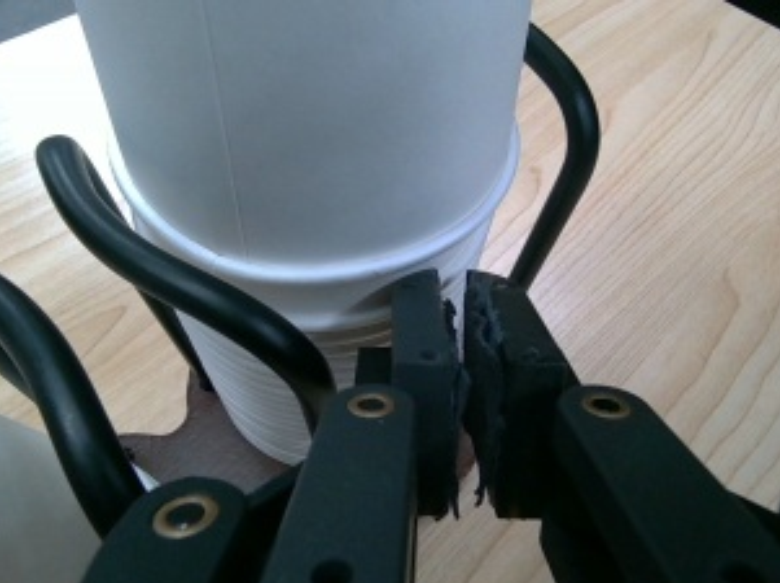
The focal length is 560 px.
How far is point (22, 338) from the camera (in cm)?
6.4
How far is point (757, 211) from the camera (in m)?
0.269
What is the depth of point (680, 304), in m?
0.237
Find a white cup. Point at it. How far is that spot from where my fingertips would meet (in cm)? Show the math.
Where the fingertips would meet: pixel (446, 321), depth ≈ 11.2 cm
White cup: pixel (314, 148), depth ≈ 6.8 cm
Forward = object depth − fingertip depth = 6.8 − 11.2 = -4.4 cm
Right of the fingertips ≈ -2.0 cm
Down from the fingertips ≈ -2.2 cm
Straight-line distance = √(forward² + right² + down²) = √((-4.4)² + (-2.0)² + (-2.2)²) = 5.3 cm
